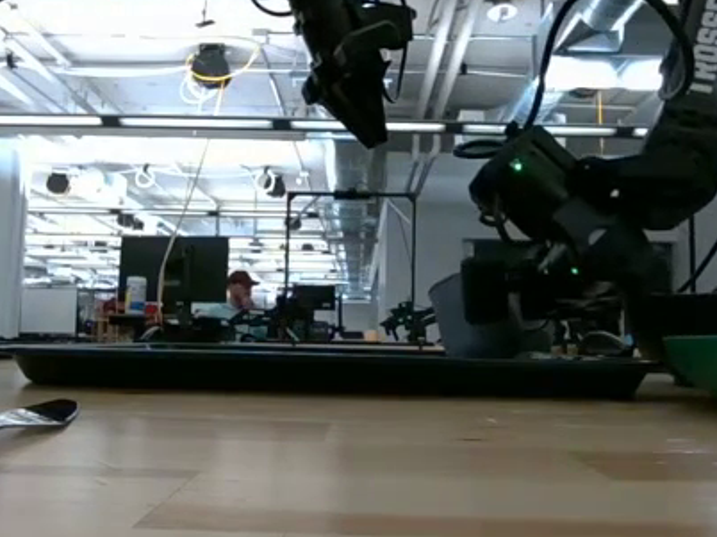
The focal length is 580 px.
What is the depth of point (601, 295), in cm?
47.1
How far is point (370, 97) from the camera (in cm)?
58.4
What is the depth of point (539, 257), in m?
0.523
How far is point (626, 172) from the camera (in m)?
0.401
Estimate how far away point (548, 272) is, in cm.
48.0
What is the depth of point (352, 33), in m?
0.511
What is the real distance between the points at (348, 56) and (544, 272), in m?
0.253
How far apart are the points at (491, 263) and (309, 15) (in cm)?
29.7
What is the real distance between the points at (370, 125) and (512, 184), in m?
0.204
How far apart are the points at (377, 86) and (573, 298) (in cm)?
28.0
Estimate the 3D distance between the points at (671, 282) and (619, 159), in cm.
16.4
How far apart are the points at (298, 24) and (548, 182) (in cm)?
31.7
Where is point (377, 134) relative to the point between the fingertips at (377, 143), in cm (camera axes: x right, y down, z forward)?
-0.1, -0.4, -2.3
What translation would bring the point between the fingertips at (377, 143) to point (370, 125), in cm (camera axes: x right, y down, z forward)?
-0.8, -1.1, -2.9
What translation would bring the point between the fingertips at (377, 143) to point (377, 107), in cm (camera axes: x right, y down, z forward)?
-0.1, -2.8, -3.3
